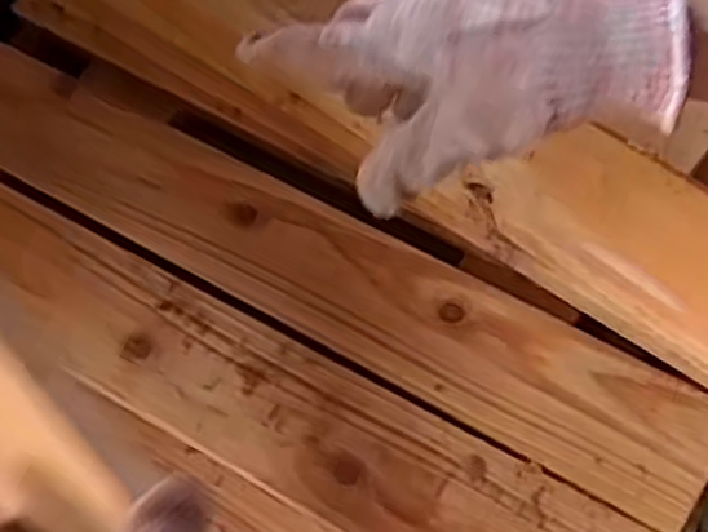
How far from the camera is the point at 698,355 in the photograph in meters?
0.391

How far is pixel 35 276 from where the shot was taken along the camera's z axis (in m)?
0.512

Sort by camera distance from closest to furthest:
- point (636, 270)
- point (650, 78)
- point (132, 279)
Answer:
1. point (650, 78)
2. point (636, 270)
3. point (132, 279)

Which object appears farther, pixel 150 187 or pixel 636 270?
pixel 150 187

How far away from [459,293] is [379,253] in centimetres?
4.9

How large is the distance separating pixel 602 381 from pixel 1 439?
273 millimetres

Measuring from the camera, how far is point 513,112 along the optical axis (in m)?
0.341

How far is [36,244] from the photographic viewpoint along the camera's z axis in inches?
20.50

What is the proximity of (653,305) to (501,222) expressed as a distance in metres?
0.081

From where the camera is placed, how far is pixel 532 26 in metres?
0.335

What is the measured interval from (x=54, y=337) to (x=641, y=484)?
0.310 meters

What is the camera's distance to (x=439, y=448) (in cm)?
43.7

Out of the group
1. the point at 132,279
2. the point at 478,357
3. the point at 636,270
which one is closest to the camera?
the point at 636,270

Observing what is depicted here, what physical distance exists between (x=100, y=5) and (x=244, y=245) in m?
0.185

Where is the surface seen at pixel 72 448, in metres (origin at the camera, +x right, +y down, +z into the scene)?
(-0.104, 0.068, 0.342)

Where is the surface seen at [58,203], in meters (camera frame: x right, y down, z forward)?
(-0.168, -0.035, 0.533)

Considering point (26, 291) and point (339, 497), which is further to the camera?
point (26, 291)

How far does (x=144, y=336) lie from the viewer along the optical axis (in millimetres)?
484

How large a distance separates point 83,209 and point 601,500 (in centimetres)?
32.5

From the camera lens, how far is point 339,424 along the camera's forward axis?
448 millimetres

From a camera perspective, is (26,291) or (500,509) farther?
(26,291)

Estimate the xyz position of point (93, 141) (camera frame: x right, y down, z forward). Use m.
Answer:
(-0.152, -0.072, 0.548)

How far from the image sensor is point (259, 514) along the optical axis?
469mm
